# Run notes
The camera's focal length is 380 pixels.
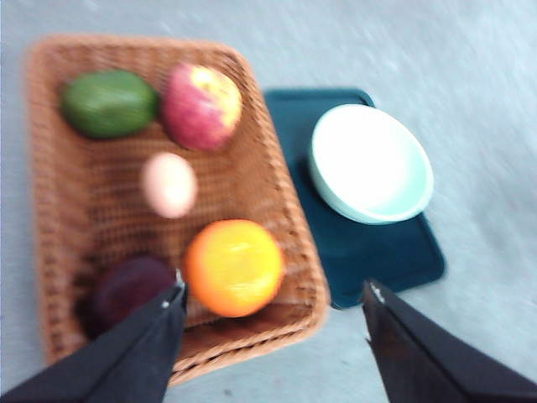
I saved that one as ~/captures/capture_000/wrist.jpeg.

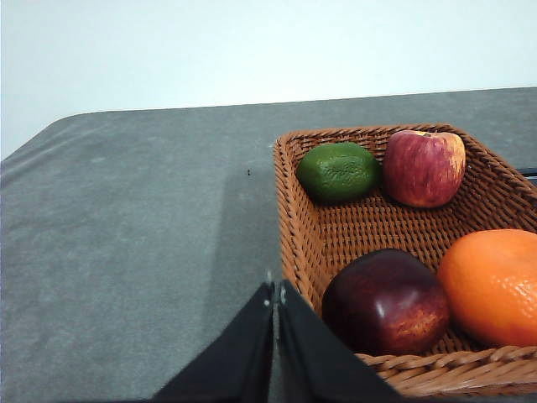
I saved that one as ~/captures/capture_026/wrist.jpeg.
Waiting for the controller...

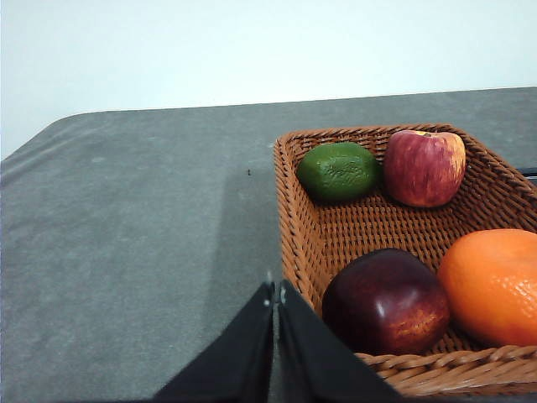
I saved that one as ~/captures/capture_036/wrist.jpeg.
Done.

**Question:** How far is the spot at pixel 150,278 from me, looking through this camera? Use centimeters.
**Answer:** approx. 32.1 cm

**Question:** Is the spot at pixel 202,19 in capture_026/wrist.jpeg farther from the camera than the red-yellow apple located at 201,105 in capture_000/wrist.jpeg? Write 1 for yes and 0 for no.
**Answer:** 1

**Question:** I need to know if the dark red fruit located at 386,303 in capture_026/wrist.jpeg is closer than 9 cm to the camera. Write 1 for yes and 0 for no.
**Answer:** 0

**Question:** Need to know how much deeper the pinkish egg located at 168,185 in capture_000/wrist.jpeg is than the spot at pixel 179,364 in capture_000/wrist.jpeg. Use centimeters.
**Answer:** approx. 6.9 cm

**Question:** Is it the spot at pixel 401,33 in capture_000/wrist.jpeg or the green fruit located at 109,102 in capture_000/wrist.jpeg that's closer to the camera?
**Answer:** the green fruit located at 109,102 in capture_000/wrist.jpeg

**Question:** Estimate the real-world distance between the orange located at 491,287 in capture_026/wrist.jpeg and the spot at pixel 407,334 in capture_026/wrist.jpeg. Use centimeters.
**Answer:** approx. 5.6 cm

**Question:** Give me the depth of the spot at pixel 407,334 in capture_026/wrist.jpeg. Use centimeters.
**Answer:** approx. 19.4 cm

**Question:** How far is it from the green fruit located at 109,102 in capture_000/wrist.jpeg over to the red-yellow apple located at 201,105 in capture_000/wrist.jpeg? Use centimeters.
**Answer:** approx. 7.5 cm

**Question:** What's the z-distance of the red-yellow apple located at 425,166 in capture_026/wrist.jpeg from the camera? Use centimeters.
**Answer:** approx. 33.0 cm

